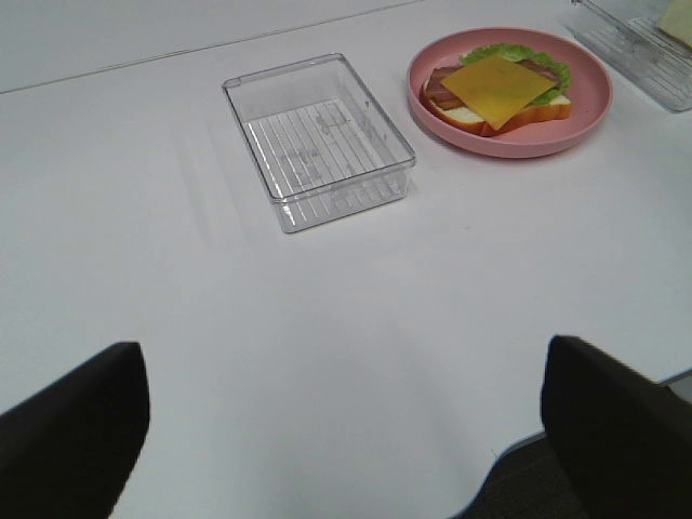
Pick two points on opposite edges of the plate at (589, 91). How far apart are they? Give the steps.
Physical span: about 20.6 cm
Edges: (408, 92), (612, 92)
Apparent span = 612 - 408 = 204 px
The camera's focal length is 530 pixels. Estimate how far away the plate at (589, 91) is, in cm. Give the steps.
Depth = focal length * physical span / apparent span = 530 * 20.6 / 204 = 53.5 cm
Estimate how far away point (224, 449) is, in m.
0.355
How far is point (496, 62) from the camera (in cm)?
58.4
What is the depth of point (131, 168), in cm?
54.1
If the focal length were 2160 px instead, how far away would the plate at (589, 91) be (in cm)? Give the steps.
Depth = focal length * physical span / apparent span = 2160 * 20.6 / 204 = 218.1 cm
